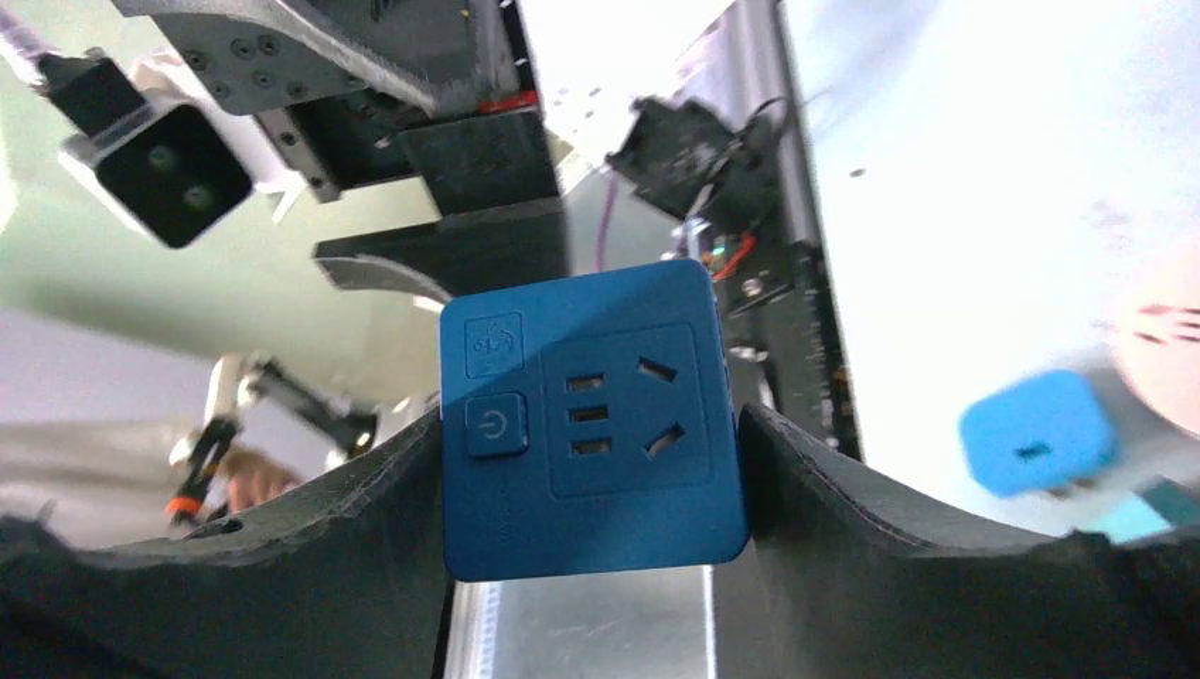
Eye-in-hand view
> How wide is the dark blue cube socket adapter near (589, 453), so I know how far to open the claw?
Options: 1.1 inches | 2.2 inches
2.2 inches
> For the pink round socket and the dark blue cube socket adapter near (589, 453), whose distance to the camera is larger?
Options: the pink round socket | the dark blue cube socket adapter
the pink round socket
